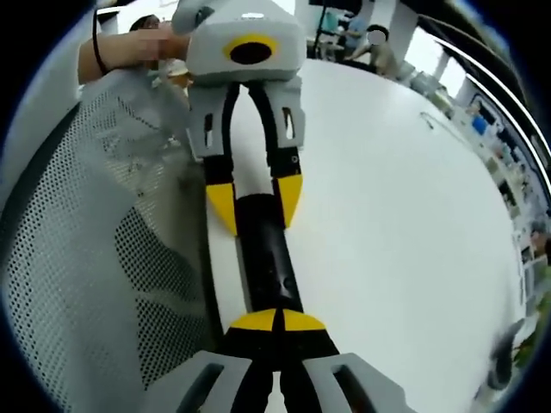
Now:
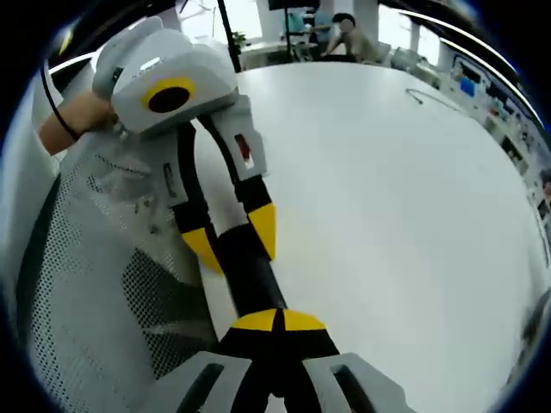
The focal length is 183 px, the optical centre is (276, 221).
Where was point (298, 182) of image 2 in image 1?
[317, 168]
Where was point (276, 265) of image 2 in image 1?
[290, 236]
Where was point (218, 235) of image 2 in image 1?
[237, 197]
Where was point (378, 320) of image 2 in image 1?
[376, 305]
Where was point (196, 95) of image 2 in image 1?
[273, 60]
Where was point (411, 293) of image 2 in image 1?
[405, 287]
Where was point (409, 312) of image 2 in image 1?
[401, 303]
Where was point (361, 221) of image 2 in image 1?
[369, 214]
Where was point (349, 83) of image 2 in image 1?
[369, 93]
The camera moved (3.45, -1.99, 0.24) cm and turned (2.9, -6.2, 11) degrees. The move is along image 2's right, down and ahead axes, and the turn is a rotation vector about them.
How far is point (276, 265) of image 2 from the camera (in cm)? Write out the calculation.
In image 1: (290, 236)
Lens distortion: small
Without the rotation = (290, 236) rotated by (-2.9, 6.2, -11) degrees = (314, 241)
Parallax in x = 314 − 276 = 38 px
Pixels from centre = 314 − 276 = 38 px
Depth = (focal length × move right − pixels from centre × move ahead) ÷ parallax = (183 × 3.45 − 38 × 0.24) ÷ 38 = (631.35 − 9.12) ÷ 38 = 622.23 ÷ 38 = 16.4 cm
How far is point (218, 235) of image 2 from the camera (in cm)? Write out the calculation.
In image 1: (237, 197)
Lens distortion: small
Without the rotation = (237, 197) rotated by (-2.9, 6.2, -11) degrees = (254, 212)
Parallax in x = 254 − 218 = 36 px
Pixels from centre = 254 − 276 = -22 px
Depth = (focal length × move right − pixels from centre × move ahead) ÷ parallax = (183 × 3.45 − (-22) × 0.24) ÷ 36 = (631.35 − (-5.28)) ÷ 36 = 636.63 ÷ 36 = 17.7 cm
